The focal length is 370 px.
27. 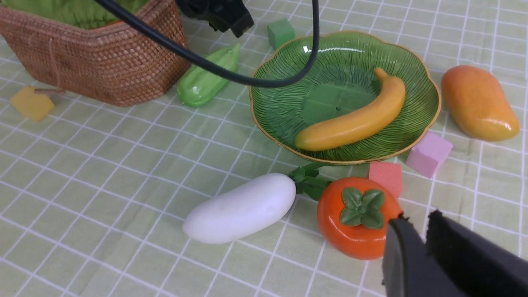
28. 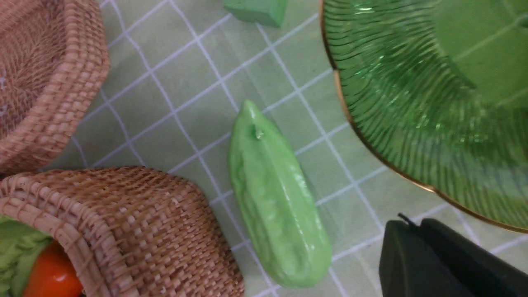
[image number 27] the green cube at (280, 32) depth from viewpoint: 24 inches
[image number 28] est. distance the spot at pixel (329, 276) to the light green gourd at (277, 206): 3 inches
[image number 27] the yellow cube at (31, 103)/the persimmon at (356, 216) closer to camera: the persimmon
